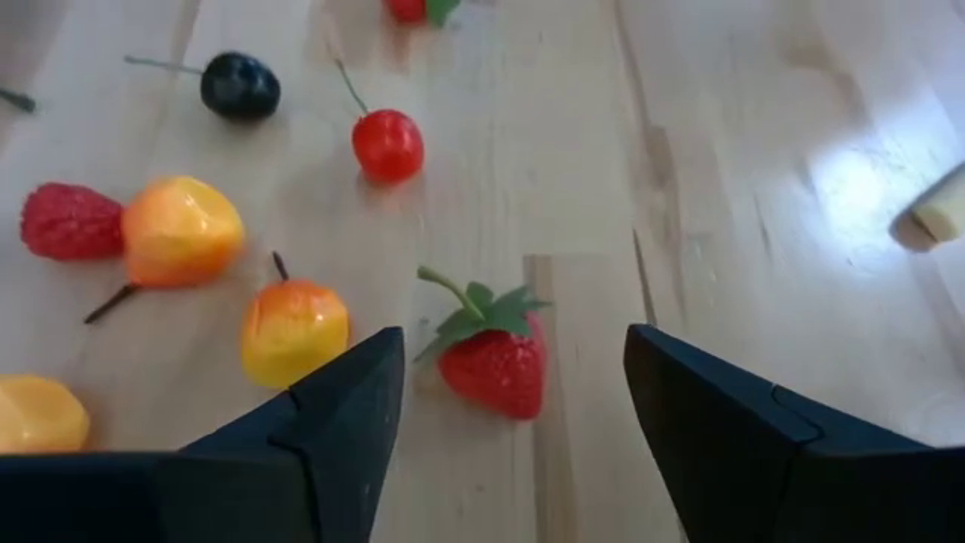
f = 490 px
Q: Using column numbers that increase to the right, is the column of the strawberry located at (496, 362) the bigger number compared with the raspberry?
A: yes
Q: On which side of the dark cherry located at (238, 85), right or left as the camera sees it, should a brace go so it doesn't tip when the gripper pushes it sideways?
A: left
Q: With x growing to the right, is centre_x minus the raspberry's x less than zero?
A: no
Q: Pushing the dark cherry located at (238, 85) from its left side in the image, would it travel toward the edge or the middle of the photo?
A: the middle
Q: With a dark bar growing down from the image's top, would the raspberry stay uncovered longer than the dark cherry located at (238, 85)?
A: yes
